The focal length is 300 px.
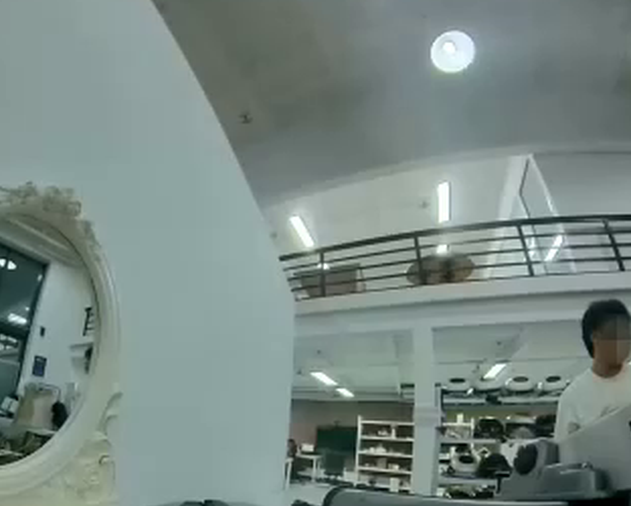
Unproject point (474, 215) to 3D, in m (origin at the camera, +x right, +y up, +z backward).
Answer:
(2.769, 0.739, -5.699)

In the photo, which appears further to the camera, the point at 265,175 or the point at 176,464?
the point at 265,175

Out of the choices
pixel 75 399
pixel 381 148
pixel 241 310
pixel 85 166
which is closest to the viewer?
pixel 75 399

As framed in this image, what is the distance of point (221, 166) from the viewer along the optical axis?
5.050 feet

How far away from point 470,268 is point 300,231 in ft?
9.00

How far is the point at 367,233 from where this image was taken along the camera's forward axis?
5.76 metres

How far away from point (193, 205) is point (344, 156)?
179.50 inches

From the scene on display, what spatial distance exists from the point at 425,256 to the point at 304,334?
203.0 centimetres

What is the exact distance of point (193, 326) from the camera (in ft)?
3.29

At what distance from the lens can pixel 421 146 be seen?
17.586 feet

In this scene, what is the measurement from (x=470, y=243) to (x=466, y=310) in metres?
1.14

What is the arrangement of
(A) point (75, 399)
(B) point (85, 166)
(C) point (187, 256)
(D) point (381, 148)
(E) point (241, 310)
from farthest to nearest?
(D) point (381, 148) → (E) point (241, 310) → (C) point (187, 256) → (B) point (85, 166) → (A) point (75, 399)

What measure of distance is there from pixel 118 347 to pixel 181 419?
35.7 centimetres

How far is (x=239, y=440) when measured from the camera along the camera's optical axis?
1.15m

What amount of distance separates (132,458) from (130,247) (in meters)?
0.61

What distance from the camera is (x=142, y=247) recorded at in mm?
845

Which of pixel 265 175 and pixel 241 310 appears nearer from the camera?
pixel 241 310

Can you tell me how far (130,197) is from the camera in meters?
0.85

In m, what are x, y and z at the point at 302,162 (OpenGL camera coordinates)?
(-0.180, 1.505, -5.440)

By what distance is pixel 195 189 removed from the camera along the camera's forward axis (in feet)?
4.07

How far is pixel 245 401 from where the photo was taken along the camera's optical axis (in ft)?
4.17

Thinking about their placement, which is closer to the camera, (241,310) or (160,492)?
(160,492)

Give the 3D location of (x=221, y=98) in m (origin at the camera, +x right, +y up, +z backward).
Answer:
(-1.331, 2.558, -4.879)
